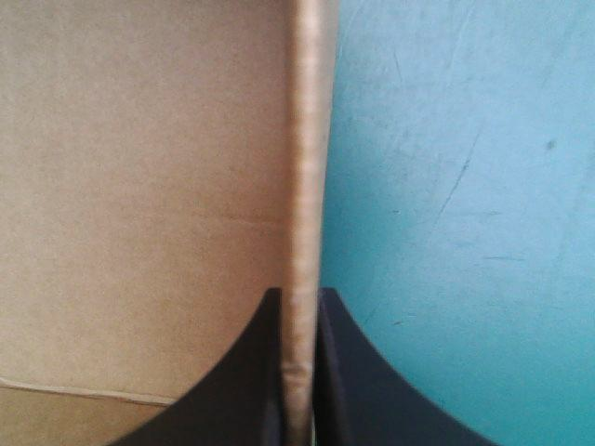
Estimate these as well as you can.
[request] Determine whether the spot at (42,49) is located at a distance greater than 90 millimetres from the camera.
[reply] Yes.
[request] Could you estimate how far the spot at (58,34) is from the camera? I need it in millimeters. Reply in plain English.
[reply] Looking through the camera, the spot at (58,34) is about 168 millimetres away.
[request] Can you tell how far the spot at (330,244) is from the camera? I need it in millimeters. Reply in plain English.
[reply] The z-distance from the camera to the spot at (330,244) is 225 millimetres.
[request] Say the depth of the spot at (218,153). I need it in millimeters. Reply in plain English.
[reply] Relative to the camera, the spot at (218,153) sits at a depth of 170 millimetres.
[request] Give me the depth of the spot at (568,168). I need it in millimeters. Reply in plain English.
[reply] The estimated depth of the spot at (568,168) from the camera is 209 millimetres.
